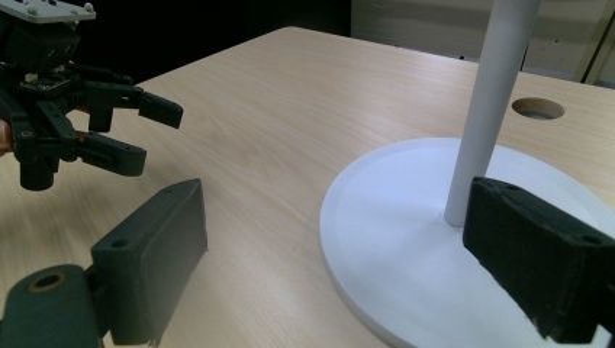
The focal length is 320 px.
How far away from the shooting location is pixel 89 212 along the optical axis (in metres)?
0.313

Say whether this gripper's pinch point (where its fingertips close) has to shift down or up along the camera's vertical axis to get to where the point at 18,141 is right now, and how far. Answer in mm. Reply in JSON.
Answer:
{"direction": "up", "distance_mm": 27}

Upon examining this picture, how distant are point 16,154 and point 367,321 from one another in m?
0.243

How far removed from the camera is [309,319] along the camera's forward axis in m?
0.202

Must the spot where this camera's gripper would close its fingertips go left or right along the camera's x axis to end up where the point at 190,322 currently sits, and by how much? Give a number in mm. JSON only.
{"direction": "left", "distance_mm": 87}

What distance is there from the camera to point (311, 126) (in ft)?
1.248

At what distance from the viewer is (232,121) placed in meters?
0.416

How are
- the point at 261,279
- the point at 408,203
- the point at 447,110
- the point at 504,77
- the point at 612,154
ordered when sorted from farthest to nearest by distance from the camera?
the point at 447,110, the point at 612,154, the point at 408,203, the point at 261,279, the point at 504,77

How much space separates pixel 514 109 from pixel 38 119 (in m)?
0.452

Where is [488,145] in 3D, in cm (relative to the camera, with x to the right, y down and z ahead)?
(10.6, -1.6, 18.4)

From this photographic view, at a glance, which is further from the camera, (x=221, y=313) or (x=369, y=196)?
(x=369, y=196)

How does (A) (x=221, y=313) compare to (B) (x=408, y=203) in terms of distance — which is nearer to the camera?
(A) (x=221, y=313)

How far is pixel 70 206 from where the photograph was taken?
324mm

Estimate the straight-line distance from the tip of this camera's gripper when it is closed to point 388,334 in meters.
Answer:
0.118

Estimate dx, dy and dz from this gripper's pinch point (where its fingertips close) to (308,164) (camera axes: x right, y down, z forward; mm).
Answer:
(-8, -16, 213)

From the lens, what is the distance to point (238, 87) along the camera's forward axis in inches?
19.54

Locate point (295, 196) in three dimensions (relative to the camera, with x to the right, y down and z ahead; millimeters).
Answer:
(-11, 21, 291)

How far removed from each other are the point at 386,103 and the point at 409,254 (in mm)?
234

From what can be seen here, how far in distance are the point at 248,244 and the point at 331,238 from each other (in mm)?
69

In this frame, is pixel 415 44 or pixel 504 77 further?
pixel 415 44

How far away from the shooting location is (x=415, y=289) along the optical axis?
0.198m

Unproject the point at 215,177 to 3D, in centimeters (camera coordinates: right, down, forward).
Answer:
(-9.5, 0.4, 32.9)

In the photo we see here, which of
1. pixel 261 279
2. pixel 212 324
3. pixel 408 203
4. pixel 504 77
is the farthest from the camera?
pixel 408 203

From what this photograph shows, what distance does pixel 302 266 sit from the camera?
234mm

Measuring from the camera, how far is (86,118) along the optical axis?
48.1 cm

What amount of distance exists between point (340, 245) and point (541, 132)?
248 millimetres

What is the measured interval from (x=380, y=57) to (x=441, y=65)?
9.9 centimetres
